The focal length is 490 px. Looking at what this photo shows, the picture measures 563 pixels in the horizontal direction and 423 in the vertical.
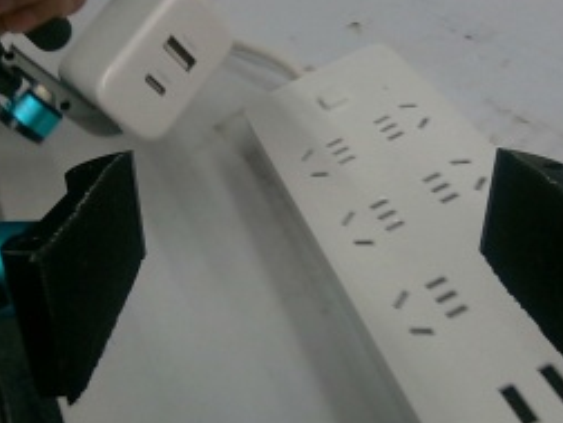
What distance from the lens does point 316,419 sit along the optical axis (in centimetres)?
18.1

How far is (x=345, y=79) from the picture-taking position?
0.247 meters

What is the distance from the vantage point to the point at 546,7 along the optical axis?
0.940 ft

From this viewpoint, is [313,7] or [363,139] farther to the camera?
[313,7]

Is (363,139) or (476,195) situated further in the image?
(363,139)

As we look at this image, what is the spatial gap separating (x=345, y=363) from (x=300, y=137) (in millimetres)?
104

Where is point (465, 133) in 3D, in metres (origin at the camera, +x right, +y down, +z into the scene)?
(0.079, -0.033, 0.208)

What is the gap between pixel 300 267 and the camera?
22.1cm

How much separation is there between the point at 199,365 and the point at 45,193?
16.5 centimetres

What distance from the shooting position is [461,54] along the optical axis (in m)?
0.281

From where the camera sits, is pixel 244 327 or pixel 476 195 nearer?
pixel 476 195

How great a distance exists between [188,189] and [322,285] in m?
0.100

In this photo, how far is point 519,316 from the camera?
160mm

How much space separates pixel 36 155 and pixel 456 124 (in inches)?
10.48

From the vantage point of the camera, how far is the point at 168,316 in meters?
0.226

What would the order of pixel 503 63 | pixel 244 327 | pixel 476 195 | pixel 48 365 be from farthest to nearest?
pixel 503 63
pixel 244 327
pixel 476 195
pixel 48 365

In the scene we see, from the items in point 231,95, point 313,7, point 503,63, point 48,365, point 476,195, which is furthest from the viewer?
point 313,7

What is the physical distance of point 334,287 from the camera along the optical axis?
211mm

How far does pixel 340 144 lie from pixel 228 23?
0.188m

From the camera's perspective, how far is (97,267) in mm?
90

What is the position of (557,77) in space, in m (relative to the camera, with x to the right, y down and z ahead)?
(0.144, -0.070, 0.254)

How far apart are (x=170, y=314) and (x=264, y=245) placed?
0.179 feet

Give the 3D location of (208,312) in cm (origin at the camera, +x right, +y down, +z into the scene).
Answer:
(-3.3, 4.6, 22.1)
